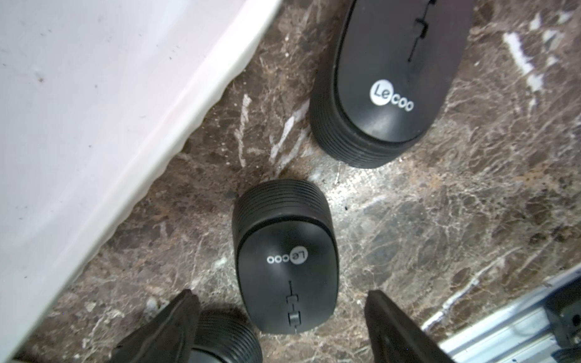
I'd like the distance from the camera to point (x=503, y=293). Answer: Its depth is about 0.163 meters.
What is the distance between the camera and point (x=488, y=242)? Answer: Around 0.151 meters.
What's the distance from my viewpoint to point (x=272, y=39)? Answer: The depth is 0.106 meters.
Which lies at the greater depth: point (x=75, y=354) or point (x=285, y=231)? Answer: point (x=75, y=354)
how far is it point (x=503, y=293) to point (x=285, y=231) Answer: Around 0.179 meters.
